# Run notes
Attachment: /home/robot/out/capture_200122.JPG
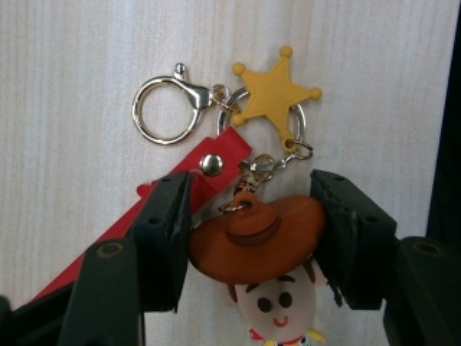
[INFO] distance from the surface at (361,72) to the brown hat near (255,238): 7.1cm
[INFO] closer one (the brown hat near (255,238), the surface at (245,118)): the brown hat near (255,238)
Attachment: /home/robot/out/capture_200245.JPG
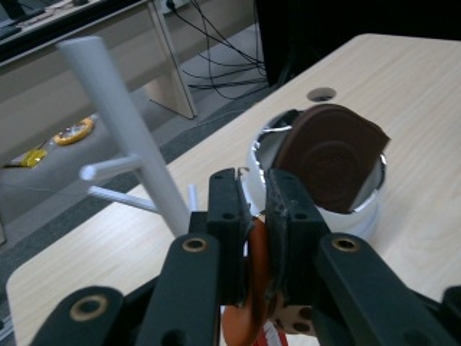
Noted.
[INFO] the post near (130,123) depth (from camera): 17.1cm
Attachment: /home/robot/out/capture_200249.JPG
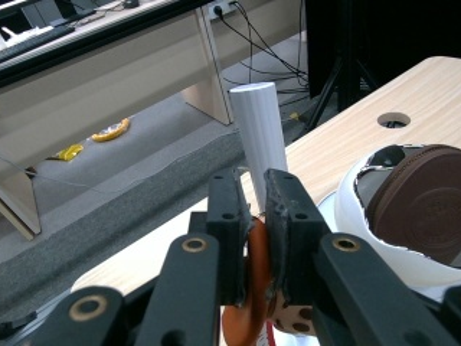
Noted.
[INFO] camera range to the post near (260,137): 14.4cm
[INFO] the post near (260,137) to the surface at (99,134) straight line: 221.5cm
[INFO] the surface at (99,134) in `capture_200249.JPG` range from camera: 214.5cm
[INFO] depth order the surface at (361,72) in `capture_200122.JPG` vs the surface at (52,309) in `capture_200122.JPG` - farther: the surface at (361,72) in `capture_200122.JPG`
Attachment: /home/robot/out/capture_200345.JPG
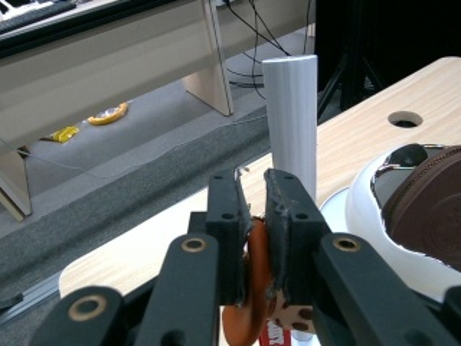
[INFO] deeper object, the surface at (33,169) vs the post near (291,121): the surface at (33,169)
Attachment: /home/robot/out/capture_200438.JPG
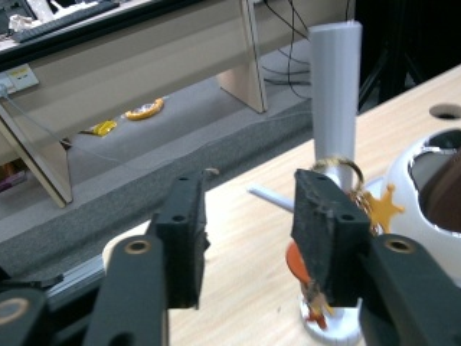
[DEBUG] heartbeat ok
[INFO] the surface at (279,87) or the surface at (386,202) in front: the surface at (386,202)
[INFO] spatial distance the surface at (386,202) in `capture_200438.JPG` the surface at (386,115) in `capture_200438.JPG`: 39.8cm
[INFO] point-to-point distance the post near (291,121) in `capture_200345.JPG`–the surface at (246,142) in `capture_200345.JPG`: 155.7cm
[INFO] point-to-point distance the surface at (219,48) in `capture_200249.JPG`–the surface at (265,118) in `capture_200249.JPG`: 163.0cm
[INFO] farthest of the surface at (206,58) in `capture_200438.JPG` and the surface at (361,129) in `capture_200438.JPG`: the surface at (206,58) in `capture_200438.JPG`
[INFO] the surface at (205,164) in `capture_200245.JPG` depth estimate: 48.7cm
